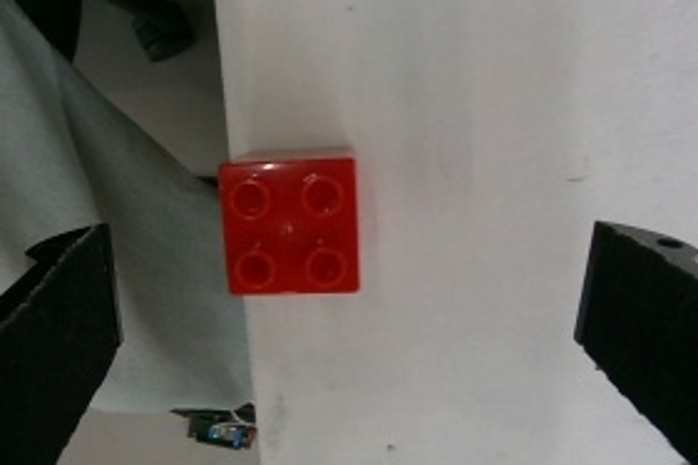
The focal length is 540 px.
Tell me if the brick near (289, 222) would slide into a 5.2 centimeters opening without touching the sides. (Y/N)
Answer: Y.
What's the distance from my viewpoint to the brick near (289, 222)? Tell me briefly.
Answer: Measured from the camera, the brick near (289, 222) is 4.9 inches away.
